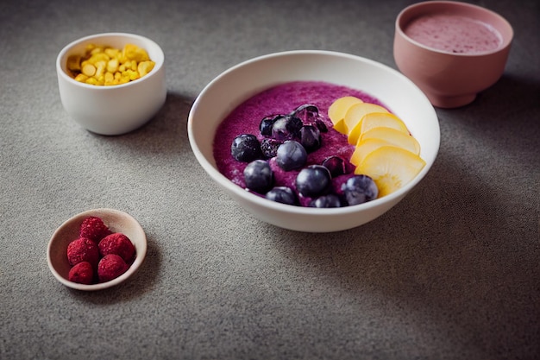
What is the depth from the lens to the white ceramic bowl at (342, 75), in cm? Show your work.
Opposite edges: (187, 137), (441, 137)
True size parallel to the image plane: about 16.5 cm
Apparent size = 441 - 187 = 254 px
Focal length: about 740 px
Distance = focal length * true size / apparent size = 740 * 16.5 / 254 = 48.1 cm
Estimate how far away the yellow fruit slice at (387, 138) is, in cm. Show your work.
Opposite edges: (359, 136), (419, 144)
True size parallel to the image plane: about 3.6 cm
Apparent size = sqrt((419 - 359)^2 + (144 - 136)^2) = 61 px
Distance = focal length * true size / apparent size = 740 * 3.6 / 61 = 43.7 cm
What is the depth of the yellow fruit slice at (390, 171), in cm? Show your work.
Opposite edges: (377, 197), (420, 157)
True size parallel to the image plane: about 3.4 cm
Apparent size = sqrt((420 - 377)^2 + (197 - 157)^2) = 59 px
Distance = focal length * true size / apparent size = 740 * 3.4 / 59 = 42.6 cm
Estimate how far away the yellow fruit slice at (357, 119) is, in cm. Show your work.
Opposite edges: (349, 143), (386, 109)
True size parallel to the image plane: about 3.2 cm
Apparent size = sqrt((386 - 349)^2 + (143 - 109)^2) = 50 px
Distance = focal length * true size / apparent size = 740 * 3.2 / 50 = 47.4 cm
